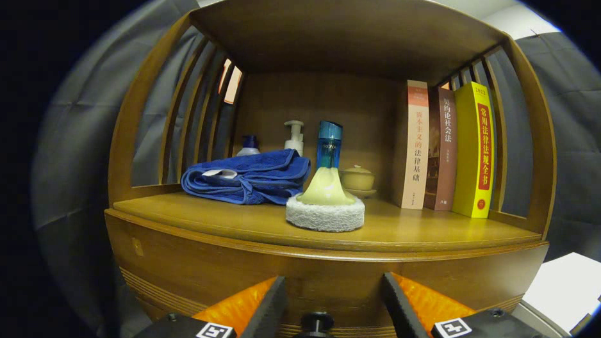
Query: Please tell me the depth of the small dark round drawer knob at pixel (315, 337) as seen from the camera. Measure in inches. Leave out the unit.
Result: 3.8
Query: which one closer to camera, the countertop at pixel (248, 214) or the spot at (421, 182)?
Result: countertop at pixel (248, 214)
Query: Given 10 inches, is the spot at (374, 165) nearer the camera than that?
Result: no
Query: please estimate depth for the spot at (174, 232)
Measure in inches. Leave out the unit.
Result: 6.4
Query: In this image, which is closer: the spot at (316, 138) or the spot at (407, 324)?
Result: spot at (407, 324)
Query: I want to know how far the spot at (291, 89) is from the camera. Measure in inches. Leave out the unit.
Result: 21.7
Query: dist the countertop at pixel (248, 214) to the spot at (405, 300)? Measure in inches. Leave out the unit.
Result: 7.4
